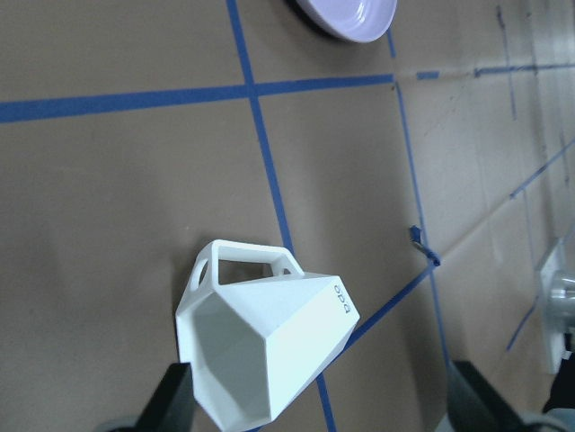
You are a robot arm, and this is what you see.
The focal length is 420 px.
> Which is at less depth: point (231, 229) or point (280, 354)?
point (280, 354)
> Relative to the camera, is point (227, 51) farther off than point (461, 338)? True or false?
false
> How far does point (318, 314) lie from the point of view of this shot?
10.2 inches
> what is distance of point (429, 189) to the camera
21.3 inches
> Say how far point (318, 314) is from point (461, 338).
16.4 inches
